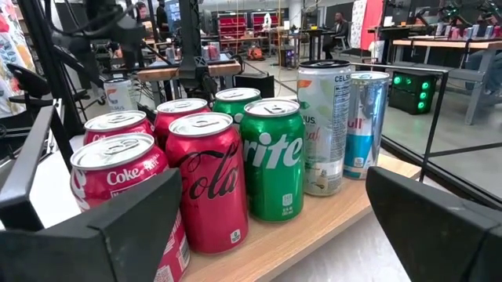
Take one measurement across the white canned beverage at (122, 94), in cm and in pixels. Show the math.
Actual span: about 5.9 cm
Opposite edges: (106, 99), (133, 92)
Span in the image = sqrt((133 - 106)^2 + (99 - 92)^2) = 28 px
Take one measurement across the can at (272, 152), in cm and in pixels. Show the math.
Actual span: about 13.2 cm
Opposite edges: (272, 99), (272, 222)
Span in the image = 222 - 99 = 123 px
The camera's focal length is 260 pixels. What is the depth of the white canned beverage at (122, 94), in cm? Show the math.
Distance from the camera = focal length * actual span / span in the image = 260 * 5.9 / 28 = 54.8 cm
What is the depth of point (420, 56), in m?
3.352
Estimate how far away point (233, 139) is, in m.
0.212
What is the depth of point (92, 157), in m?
0.173
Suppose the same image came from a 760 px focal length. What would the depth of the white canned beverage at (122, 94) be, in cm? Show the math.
Distance from the camera = focal length * actual span / span in the image = 760 * 5.9 / 28 = 160.1 cm
